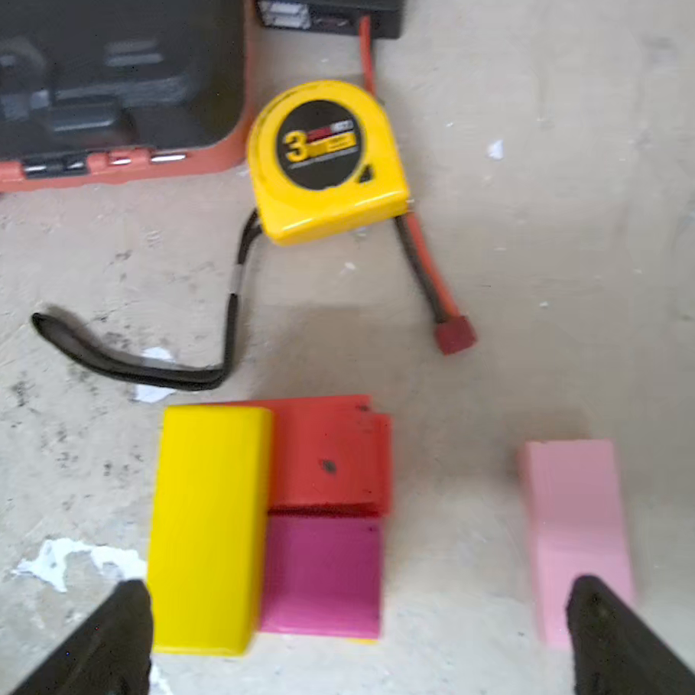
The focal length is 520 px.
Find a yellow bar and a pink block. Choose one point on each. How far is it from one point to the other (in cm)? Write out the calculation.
Yellow bar: at (208, 524), depth ~ 13.6 cm
Pink block: at (575, 517), depth ~ 17.3 cm
Gap across the image ~ 11.3 cm
Depth gap = 17.3 - 13.6 = 3.7 cm
Total distance = sqrt(gap across the image**2 + depth gap**2) = sqrt(11.3**2 + 3.7**2) = 11.9 cm
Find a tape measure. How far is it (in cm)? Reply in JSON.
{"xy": [330, 161], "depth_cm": 19.6}
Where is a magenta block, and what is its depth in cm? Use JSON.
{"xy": [319, 578], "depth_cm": 14.5}
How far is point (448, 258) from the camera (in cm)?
21.1
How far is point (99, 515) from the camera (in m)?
0.196
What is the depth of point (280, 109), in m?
0.201
